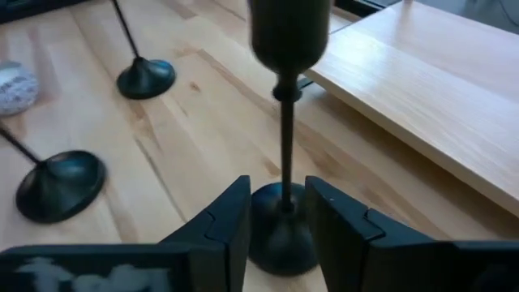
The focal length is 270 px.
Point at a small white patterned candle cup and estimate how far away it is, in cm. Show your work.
Position in the image: (19, 81)
Endpoints: (19, 63), (19, 112)
Apparent size = 112 - 63 = 49 px
Actual size ~ 5.4 cm
Depth = focal length * actual size / apparent size = 270 * 5.4 / 49 = 29.8 cm
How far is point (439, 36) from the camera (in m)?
0.267
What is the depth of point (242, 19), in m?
0.409
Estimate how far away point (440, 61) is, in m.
0.241
